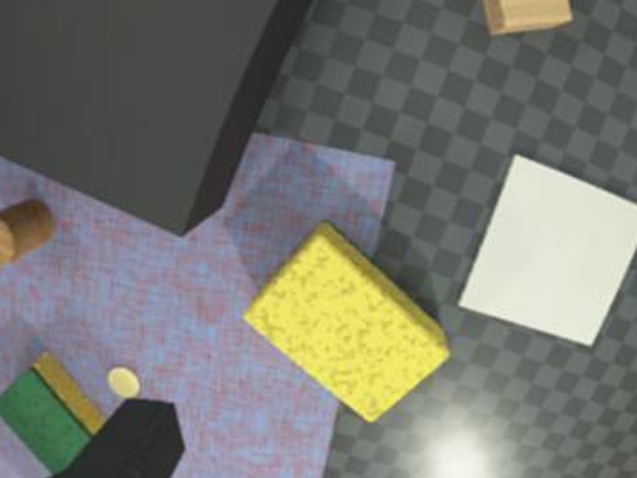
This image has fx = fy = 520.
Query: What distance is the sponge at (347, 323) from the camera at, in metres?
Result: 0.278 m
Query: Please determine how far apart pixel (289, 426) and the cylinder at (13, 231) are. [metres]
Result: 0.224 m
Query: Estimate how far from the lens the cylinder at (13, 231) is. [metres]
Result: 0.279 m
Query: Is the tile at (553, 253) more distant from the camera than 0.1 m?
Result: yes
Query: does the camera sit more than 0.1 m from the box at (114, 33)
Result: yes
